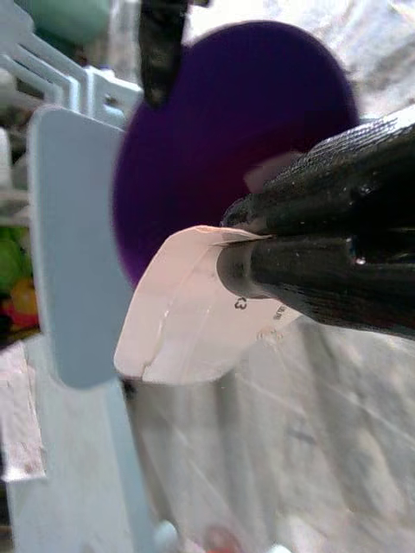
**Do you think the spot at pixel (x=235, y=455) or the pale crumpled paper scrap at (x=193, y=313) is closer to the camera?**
the pale crumpled paper scrap at (x=193, y=313)

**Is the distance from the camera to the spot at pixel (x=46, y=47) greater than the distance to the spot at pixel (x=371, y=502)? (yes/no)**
yes

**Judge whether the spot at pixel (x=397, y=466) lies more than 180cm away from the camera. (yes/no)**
no

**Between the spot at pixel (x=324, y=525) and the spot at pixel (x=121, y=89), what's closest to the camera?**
the spot at pixel (x=324, y=525)

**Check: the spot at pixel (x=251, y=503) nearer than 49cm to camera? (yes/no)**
no

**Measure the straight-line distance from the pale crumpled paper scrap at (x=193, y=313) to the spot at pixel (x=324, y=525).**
102.7cm

